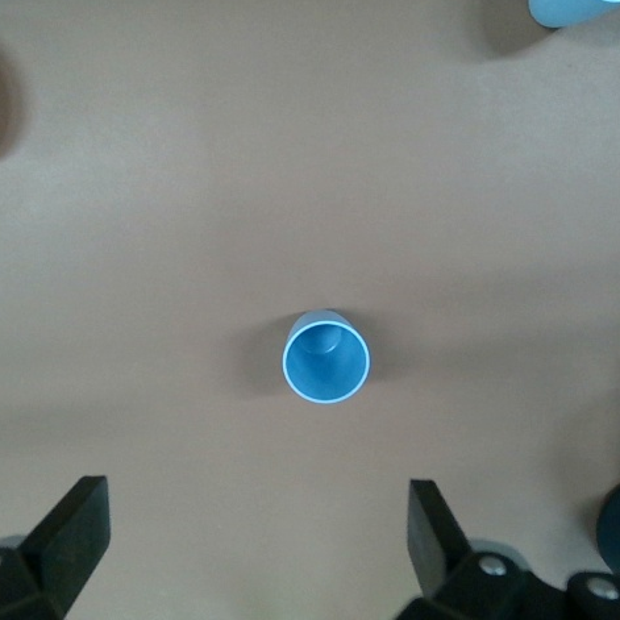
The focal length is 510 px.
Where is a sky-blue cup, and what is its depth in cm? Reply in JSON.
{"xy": [327, 353], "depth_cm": 55.9}
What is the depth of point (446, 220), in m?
0.537
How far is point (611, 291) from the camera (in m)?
0.556
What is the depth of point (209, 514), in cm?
60.8
